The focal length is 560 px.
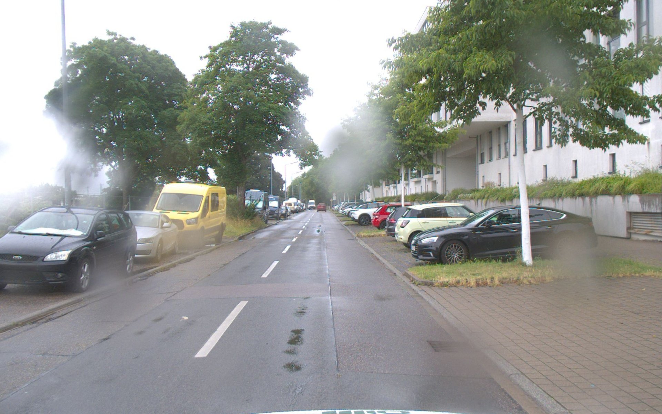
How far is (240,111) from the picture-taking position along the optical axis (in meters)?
35.5

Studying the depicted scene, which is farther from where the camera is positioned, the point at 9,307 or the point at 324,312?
the point at 9,307

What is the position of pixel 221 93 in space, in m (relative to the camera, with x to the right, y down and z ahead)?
(-7.27, -6.66, 35.28)

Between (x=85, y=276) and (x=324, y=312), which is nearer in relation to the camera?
(x=324, y=312)

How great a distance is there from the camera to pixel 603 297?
8715mm

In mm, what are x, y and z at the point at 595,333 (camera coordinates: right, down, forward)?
(3071, 1465, 6587)

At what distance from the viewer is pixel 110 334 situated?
23.4 feet

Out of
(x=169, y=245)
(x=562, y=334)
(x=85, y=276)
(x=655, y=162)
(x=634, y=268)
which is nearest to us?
(x=562, y=334)

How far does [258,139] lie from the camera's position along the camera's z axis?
36.2 metres

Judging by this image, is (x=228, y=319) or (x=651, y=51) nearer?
(x=228, y=319)

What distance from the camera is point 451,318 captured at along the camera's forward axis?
787 centimetres

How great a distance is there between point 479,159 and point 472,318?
40270mm

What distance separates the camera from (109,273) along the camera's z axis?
1220 centimetres

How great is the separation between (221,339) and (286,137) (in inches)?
1330

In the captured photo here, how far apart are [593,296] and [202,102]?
33.7m

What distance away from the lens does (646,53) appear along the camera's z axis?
9.61m

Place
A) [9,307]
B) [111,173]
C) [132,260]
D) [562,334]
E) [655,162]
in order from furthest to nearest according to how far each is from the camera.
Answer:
[111,173]
[655,162]
[132,260]
[9,307]
[562,334]

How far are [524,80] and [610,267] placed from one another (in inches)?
163

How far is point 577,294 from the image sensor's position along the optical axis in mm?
9188

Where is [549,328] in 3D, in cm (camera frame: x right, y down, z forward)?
(268, 150, 702)

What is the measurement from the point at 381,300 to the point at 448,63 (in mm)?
4101

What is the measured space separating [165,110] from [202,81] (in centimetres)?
2436

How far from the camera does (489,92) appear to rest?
10617mm
